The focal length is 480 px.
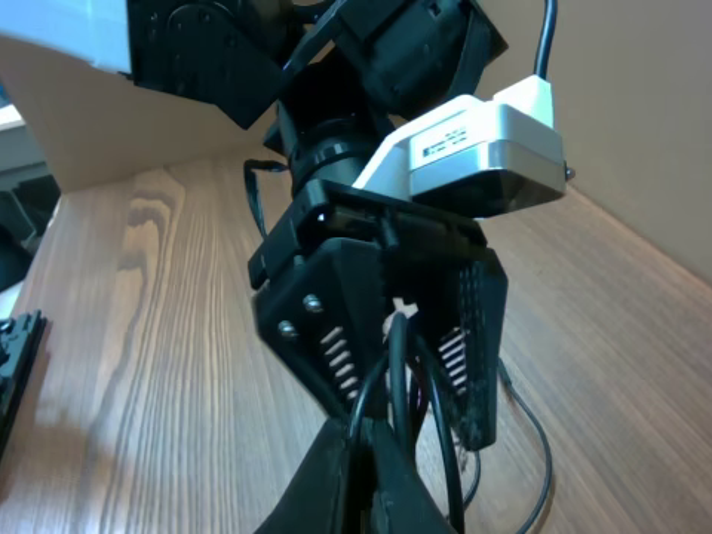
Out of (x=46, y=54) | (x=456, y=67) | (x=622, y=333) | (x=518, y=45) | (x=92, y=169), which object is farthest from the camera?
(x=92, y=169)

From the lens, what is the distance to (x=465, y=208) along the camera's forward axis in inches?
7.14

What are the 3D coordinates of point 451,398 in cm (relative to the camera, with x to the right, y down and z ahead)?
(4.0, 5.5, 20.2)

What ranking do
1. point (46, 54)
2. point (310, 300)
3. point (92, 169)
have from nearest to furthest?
point (310, 300) → point (46, 54) → point (92, 169)

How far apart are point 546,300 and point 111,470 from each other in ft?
1.512

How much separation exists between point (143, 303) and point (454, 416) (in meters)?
0.529

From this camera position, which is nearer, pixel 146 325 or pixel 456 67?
pixel 456 67

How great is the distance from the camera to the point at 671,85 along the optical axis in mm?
475

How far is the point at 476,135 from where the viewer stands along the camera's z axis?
152 millimetres

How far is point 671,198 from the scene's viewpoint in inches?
20.31

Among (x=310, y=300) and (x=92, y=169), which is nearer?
(x=310, y=300)

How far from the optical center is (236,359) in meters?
0.522

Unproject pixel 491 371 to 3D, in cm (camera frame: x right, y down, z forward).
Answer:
(5.7, 4.4, 20.0)

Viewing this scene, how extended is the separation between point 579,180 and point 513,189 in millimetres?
570

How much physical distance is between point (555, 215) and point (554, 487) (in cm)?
37.1

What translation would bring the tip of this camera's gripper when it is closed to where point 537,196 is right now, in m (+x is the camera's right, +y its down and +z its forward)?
(0.063, -0.059, 0.072)

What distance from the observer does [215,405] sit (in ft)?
1.570

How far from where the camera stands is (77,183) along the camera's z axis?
35.84 inches

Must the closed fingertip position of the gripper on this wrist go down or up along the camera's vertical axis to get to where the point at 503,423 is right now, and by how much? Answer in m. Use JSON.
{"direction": "down", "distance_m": 0.101}

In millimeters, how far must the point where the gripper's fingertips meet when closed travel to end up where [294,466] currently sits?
353

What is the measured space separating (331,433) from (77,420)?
20.09 inches

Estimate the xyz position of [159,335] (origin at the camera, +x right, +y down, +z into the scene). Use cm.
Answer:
(-23.3, 8.2, 57.1)

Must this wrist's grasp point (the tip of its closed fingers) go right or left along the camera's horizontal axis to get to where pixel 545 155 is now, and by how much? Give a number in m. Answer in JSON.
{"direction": "right", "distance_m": 0.062}

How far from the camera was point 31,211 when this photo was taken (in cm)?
218.4

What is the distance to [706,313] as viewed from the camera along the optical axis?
1.534 ft

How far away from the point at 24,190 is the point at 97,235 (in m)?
1.724

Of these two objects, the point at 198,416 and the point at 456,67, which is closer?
the point at 456,67
